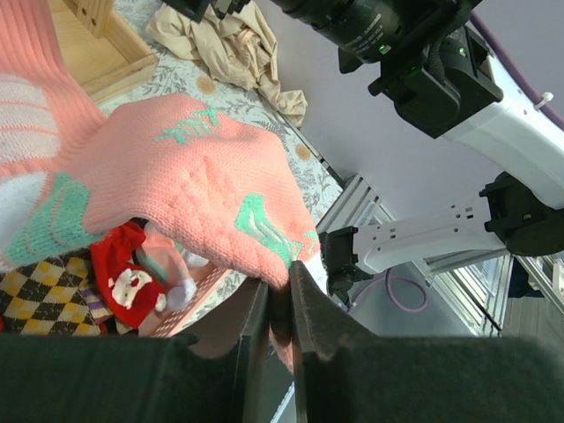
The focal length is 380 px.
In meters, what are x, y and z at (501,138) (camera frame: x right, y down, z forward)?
(0.183, -0.061, 0.312)

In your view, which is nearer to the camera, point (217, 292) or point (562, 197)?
point (562, 197)

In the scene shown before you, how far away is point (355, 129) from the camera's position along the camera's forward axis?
845mm

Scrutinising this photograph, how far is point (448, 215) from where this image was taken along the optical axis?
1.580 ft

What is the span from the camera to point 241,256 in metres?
0.123

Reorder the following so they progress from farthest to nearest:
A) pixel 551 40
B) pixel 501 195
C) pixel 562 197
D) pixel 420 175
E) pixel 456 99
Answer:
pixel 420 175 → pixel 551 40 → pixel 501 195 → pixel 562 197 → pixel 456 99

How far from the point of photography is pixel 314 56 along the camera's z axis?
796 millimetres

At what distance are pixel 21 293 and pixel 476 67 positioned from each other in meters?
0.469

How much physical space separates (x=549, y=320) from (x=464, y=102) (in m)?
3.564

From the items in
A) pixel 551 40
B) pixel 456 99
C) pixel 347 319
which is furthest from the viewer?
pixel 551 40

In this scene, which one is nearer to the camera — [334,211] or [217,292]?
[217,292]

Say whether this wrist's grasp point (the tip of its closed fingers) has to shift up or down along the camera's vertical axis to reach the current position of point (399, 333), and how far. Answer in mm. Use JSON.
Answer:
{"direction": "down", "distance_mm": 234}

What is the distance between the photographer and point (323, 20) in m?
0.240

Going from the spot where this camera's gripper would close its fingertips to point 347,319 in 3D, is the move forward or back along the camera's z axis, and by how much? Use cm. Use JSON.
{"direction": "back", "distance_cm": 6.3}

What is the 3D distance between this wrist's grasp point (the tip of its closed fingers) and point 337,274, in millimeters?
447

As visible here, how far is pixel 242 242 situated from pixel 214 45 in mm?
680

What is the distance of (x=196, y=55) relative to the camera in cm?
73.0

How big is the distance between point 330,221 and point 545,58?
0.456 metres

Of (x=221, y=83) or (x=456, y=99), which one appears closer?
(x=456, y=99)

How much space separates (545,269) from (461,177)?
0.757 m

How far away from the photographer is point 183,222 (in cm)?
12.4

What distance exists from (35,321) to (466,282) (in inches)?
38.05

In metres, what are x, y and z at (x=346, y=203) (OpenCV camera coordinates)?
(0.144, -0.018, 0.839)

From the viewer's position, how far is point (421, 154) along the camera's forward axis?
2.633 feet

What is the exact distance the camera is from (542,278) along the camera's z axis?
1.233 meters

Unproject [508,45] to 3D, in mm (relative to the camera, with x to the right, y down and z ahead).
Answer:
(366, -268, 603)

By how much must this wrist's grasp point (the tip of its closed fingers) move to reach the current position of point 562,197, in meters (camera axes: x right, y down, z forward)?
(0.275, -0.034, 0.214)
